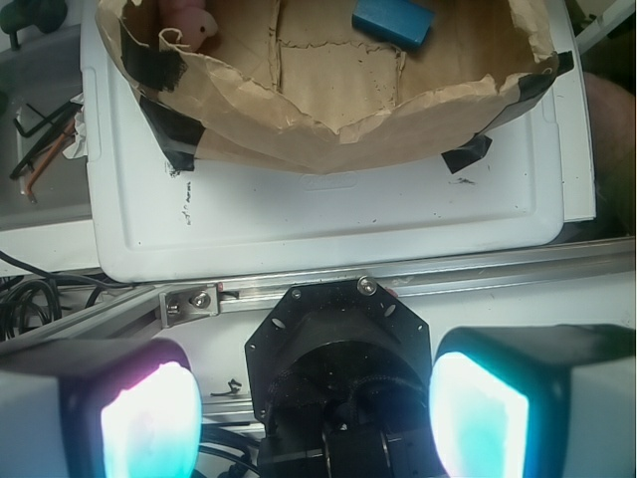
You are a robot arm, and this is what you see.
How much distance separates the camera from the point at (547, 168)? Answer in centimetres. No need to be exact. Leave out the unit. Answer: 28
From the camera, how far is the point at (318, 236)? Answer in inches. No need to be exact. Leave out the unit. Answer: 11
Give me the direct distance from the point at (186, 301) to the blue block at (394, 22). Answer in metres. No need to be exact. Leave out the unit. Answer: 0.30
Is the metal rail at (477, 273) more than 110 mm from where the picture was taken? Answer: yes
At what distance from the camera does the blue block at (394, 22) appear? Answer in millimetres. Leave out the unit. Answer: 274
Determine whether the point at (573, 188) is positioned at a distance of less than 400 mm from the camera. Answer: yes
